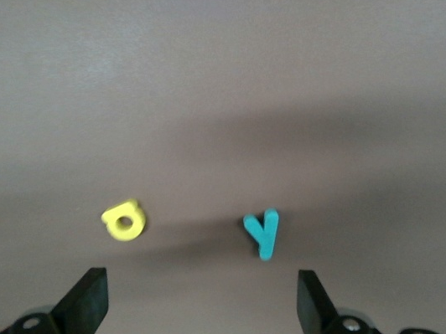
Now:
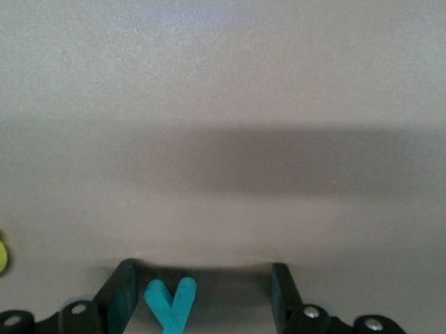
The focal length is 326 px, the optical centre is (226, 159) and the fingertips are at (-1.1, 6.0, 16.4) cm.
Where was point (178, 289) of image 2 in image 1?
[266, 217]
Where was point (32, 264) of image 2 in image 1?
[163, 220]
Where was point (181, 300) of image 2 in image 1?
[269, 224]
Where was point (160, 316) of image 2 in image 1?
[257, 238]
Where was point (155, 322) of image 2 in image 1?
[255, 243]
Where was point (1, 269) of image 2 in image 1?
[144, 226]
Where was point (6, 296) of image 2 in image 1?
[151, 245]
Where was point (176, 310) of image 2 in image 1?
[267, 232]
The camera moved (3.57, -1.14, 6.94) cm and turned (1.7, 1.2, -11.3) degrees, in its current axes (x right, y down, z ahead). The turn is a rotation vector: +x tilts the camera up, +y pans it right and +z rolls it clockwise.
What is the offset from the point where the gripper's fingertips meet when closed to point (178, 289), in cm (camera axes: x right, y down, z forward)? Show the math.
In image 1: (266, 217)
Lens distortion: small
Corrected for the turn = (266, 217) rotated by (-1.7, -1.2, 11.3) degrees = (246, 233)
Parallax in x = 246 - 178 = 68 px
Pixels from centre = 246 - 226 = 20 px
Depth = (focal length * move right - pixels from centre * move ahead) / parallax = (326 * 3.57 - 20 * 6.94) / 68 = (1163.82 - 138.8) / 68 = 1025.02 / 68 = 15.1 cm
Right of the camera = (x - centre x) * depth / focal length = (178 - 226) * 15.1 / 326 = -2.2 cm
Down from the camera = (y - centre y) * depth / focal length = (289 - 159) * 15.1 / 326 = 6.0 cm
From the fingertips = (right, down, depth) - fingertips = (-2.2, 6.0, 15.1) - (-1.1, 6.0, 16.4) = (-1.1, 0.0, -1.3) cm
If I closed now, would that point be between the fingertips? yes
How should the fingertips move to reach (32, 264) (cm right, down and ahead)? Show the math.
In image 1: (163, 220)
Lens distortion: small
Corrected for the turn = (163, 220) rotated by (-1.7, -1.2, 11.3) degrees = (144, 216)
Parallax in x = 144 - 32 = 112 px
Pixels from centre = 144 - 226 = -82 px
Depth = (focal length * move right - pixels from centre * move ahead) / parallax = (326 * 3.57 - (-82) * 6.94) / 112 = (1163.82 - (-569.08)) / 112 = 1732.9 / 112 = 15.5 cm
Right of the camera: about -9.4 cm
Down from the camera: about 5.1 cm
From the fingertips = (right, down, depth) - fingertips = (-9.4, 5.1, 15.5) - (-1.1, 6.0, 16.4) = (-8.3, -0.9, -0.9) cm
If I closed now, would that point be between the fingertips? no
